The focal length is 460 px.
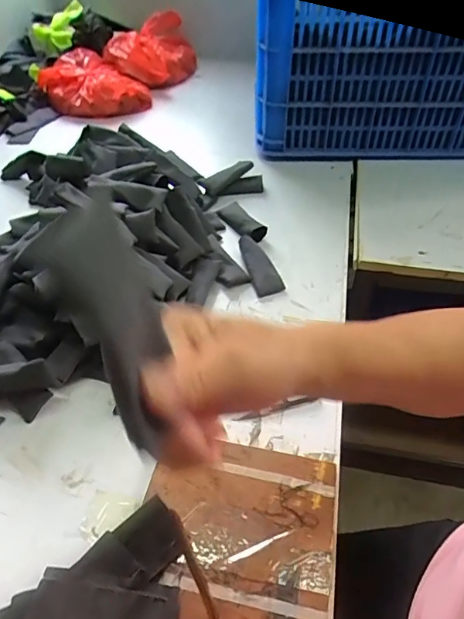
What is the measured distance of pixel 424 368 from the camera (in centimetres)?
30.9

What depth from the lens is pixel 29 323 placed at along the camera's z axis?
556 millimetres

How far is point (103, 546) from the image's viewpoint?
40.0 cm

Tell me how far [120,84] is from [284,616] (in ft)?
3.363

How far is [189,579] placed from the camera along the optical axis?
0.389m

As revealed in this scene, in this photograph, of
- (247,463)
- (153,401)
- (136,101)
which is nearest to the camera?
(153,401)

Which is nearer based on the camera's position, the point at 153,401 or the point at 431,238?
the point at 153,401

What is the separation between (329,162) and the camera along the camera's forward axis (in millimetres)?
863

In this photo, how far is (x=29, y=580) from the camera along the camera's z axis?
401 millimetres

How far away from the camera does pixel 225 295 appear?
0.642 meters

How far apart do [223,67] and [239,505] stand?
1004 millimetres

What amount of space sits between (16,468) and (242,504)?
0.238 metres

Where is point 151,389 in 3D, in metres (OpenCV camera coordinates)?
(-0.033, 0.033, 0.186)

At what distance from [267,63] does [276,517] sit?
0.694 meters

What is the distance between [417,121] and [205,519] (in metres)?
0.733

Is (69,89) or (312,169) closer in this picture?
(312,169)

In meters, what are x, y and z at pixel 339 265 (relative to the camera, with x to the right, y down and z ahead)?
(0.159, -0.066, 0.677)

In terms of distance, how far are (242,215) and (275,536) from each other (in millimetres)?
498

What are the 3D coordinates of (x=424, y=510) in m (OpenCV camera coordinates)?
(0.480, 0.499, 1.137)

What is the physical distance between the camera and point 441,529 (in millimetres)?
514

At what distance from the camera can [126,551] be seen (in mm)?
398

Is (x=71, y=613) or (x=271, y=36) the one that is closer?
(x=71, y=613)

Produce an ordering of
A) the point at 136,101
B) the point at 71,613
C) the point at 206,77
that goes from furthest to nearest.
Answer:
the point at 206,77 > the point at 136,101 > the point at 71,613
